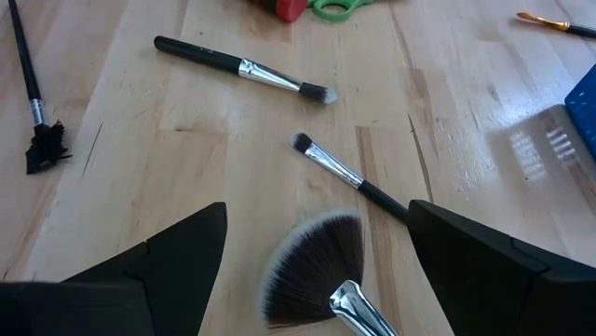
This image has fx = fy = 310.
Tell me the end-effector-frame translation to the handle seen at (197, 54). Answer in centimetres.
The fingertips will meet the handle seen at (197, 54) after a gripper-frame move of 8.2 centimetres to the left, 5.3 centimetres up and 13.5 centimetres forward.
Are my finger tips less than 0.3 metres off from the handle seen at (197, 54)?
yes
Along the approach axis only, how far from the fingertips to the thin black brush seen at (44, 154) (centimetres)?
6.3 centimetres.
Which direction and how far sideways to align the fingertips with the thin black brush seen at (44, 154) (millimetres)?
152 millimetres to the left to line up with the thin black brush seen at (44, 154).
